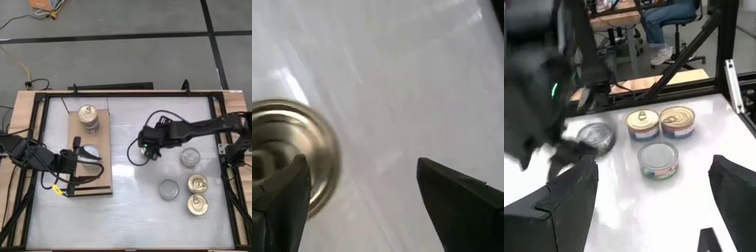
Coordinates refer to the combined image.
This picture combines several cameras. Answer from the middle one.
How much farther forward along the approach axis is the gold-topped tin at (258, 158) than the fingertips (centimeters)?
6.8 centimeters.
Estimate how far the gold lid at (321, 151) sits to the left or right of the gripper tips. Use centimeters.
3.2 centimeters to the left.
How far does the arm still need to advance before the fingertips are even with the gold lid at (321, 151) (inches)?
3.4 inches.
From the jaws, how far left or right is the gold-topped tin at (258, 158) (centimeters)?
8.2 centimeters to the left.
